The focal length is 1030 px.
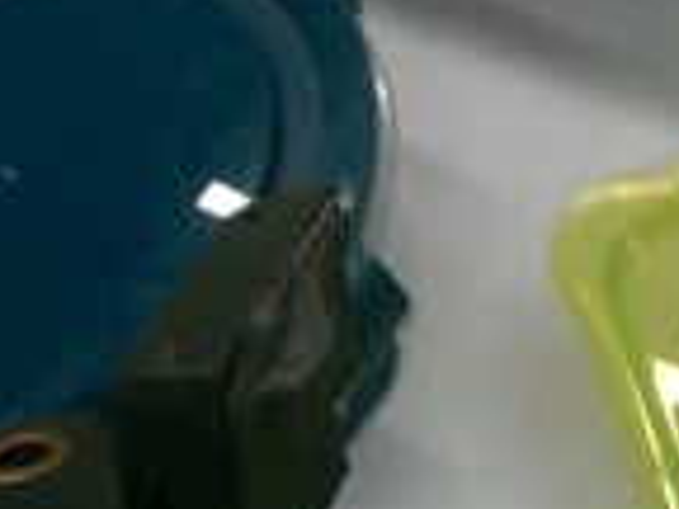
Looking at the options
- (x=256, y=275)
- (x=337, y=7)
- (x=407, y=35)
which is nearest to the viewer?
(x=256, y=275)

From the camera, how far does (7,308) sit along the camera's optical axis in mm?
203

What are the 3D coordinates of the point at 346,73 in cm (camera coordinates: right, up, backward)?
(0.2, 3.5, -20.1)

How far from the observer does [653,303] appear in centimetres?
17.9

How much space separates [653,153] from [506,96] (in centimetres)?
4.4

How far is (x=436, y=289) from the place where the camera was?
253 mm

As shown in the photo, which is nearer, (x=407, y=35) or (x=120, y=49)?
(x=120, y=49)

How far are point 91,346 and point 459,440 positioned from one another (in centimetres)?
8.5

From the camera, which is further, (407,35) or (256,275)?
(407,35)

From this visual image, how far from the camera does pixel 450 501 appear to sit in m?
0.229

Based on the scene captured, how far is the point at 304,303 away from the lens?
3.49 inches

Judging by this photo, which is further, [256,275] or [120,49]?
[120,49]

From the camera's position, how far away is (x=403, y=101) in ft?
0.927

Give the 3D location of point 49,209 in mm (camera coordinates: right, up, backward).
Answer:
(-54, 9, -209)

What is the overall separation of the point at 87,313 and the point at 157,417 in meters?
0.127

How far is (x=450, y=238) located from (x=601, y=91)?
2.22 inches

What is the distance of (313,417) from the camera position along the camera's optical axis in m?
0.085

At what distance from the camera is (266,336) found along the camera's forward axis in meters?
0.081

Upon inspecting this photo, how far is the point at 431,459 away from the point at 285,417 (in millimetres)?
161

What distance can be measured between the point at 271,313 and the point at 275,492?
0.045ft

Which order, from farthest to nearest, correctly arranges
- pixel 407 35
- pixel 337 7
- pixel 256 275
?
pixel 407 35 → pixel 337 7 → pixel 256 275

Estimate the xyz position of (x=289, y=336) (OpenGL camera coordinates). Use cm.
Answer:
(-0.4, -0.7, -8.5)

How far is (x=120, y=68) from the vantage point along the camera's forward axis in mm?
221
